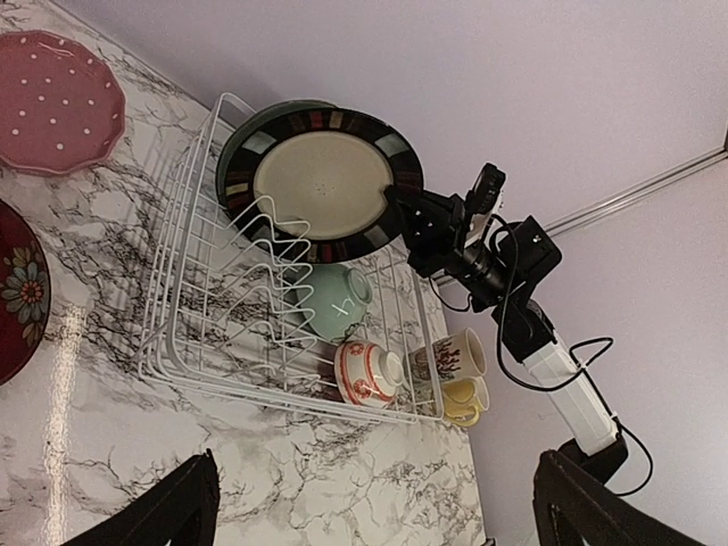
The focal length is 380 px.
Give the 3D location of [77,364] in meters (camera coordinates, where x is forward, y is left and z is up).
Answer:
(0.244, 0.239, -0.068)

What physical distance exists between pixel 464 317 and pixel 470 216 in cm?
65.5

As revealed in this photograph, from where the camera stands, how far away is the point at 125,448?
251mm

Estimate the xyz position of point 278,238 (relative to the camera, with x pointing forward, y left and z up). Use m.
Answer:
(0.467, 0.116, 0.053)

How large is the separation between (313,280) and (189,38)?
0.387 m

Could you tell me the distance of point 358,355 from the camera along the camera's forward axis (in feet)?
1.609

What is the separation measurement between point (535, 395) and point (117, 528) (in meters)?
0.924

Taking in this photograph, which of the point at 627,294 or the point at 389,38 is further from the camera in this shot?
the point at 627,294

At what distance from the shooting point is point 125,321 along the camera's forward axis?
0.979 ft

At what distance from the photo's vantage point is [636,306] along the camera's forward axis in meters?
0.772

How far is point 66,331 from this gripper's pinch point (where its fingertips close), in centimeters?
29.4

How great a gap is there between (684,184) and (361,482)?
1.049 metres

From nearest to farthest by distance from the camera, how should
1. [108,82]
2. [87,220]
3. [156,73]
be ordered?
[87,220], [108,82], [156,73]

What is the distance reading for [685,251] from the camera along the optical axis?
28.76 inches

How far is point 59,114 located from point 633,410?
3.622 feet

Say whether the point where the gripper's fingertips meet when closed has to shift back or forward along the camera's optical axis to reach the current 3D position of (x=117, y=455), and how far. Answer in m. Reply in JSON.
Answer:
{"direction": "forward", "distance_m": 0.150}

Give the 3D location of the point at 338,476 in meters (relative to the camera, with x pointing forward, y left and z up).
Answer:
(0.449, 0.043, -0.251)

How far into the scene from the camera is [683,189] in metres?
0.771

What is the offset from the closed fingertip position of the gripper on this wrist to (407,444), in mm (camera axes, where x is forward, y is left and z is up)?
(527, -61, -229)

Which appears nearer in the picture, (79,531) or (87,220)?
(79,531)

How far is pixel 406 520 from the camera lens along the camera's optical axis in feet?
1.719

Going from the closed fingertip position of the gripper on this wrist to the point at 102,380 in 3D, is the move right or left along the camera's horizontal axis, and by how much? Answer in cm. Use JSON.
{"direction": "left", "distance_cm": 22.5}

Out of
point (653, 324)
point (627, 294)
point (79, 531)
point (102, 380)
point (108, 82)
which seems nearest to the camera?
point (79, 531)

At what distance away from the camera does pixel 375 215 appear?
461mm

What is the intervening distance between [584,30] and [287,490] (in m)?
0.776

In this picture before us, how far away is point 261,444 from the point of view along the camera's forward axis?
0.375 metres

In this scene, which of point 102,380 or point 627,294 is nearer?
point 102,380
